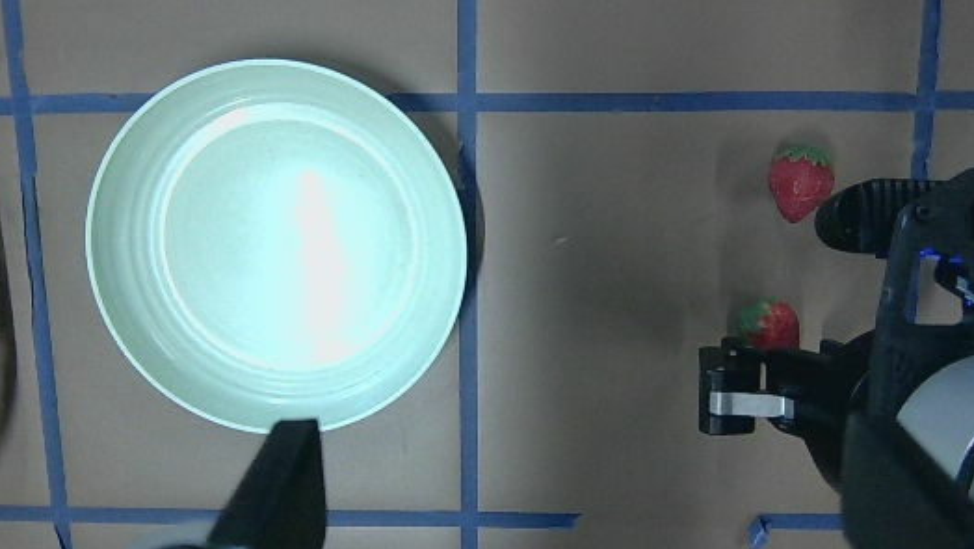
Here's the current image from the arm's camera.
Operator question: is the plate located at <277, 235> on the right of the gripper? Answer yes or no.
No.
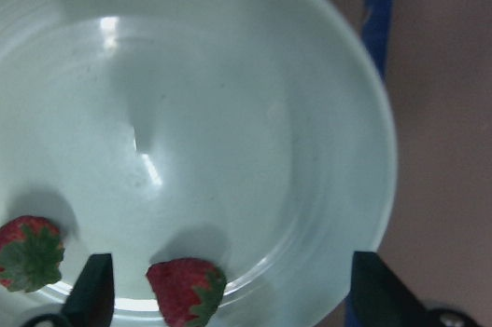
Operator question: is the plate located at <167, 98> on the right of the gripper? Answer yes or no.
No.
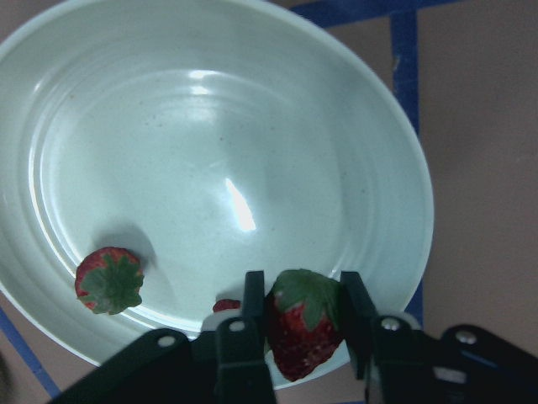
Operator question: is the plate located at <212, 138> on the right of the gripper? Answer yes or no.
No.
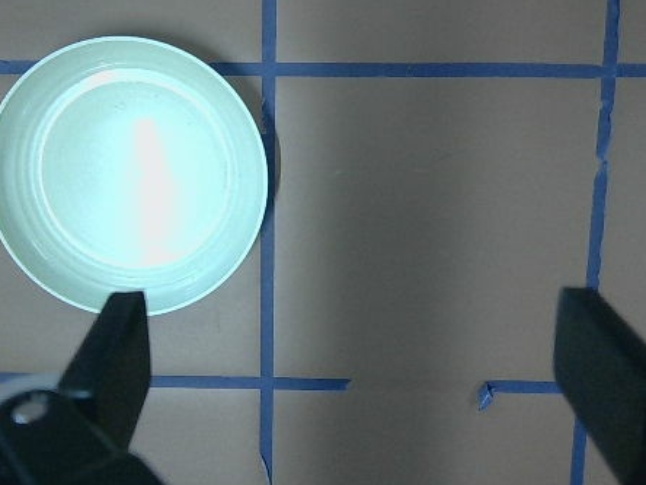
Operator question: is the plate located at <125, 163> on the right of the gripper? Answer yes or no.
No.
